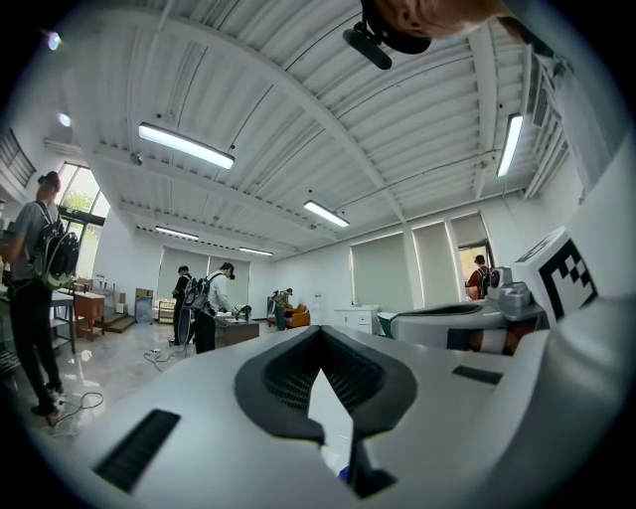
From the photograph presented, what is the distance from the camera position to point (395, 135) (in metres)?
1.47

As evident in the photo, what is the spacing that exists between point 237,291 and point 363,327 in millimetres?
4269

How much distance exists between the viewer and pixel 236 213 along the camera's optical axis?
3086 millimetres

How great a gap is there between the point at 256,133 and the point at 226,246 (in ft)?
14.22

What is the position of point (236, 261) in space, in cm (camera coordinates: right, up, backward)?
(-290.9, -26.0, -497.9)

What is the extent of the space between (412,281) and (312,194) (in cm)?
286.7

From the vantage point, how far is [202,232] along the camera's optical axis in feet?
10.96

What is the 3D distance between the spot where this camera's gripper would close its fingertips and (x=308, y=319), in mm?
5113

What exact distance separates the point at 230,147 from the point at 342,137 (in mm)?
1398

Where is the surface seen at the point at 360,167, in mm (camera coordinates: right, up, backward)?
(640, 1313, -2032)

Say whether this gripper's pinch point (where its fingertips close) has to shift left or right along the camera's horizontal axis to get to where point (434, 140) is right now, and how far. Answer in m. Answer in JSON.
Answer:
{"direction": "right", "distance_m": 1.553}

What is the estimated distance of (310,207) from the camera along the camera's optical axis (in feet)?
7.98

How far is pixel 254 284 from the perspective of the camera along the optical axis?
17.485 feet

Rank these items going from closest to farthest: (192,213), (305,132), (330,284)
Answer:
(305,132) → (192,213) → (330,284)

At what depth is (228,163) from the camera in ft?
4.66

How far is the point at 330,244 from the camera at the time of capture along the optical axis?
15.599 ft

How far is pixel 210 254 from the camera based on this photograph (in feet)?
14.70

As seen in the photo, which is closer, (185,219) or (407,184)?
(407,184)

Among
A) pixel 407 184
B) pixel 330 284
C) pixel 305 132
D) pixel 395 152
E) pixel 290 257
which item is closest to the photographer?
pixel 305 132

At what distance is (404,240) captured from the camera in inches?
130.95

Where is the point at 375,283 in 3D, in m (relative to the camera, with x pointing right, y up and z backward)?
(1.462, -0.744, -3.650)

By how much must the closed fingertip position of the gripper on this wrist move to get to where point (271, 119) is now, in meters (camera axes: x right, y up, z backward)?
(-0.508, 1.530, -1.168)

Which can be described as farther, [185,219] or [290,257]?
[290,257]

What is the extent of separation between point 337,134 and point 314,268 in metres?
4.07

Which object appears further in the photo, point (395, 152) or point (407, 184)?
point (407, 184)

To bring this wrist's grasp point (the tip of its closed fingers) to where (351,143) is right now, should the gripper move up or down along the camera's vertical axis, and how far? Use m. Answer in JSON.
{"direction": "up", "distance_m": 1.298}

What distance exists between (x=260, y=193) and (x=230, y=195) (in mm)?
540
